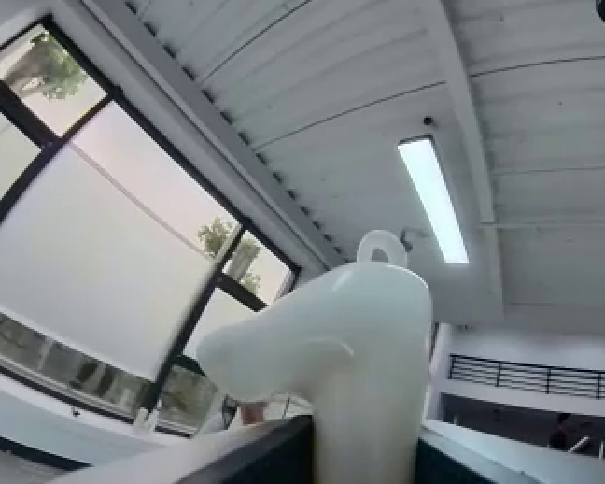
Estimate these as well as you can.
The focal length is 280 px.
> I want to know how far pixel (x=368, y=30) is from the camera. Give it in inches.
Roughly 52.5 inches
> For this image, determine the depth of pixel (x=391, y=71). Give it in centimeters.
Roughly 146.8 centimeters
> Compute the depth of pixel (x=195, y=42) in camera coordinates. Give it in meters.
Roughly 1.783 meters
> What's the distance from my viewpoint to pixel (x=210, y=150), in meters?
Roughly 2.313 meters
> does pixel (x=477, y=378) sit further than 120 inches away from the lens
Yes
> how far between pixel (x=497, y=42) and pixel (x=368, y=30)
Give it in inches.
Roughly 26.1 inches
